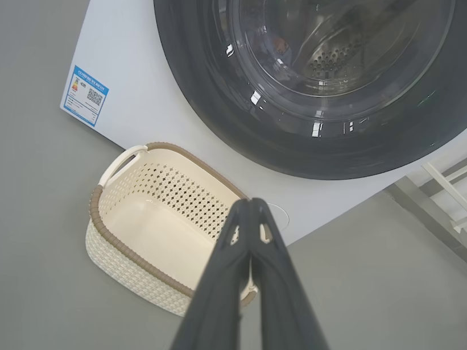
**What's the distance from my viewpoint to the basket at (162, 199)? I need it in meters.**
0.560 m

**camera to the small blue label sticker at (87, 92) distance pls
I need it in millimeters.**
499 mm

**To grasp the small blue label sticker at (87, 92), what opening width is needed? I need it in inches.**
2.9 in

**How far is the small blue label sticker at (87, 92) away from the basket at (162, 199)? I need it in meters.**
0.244 m

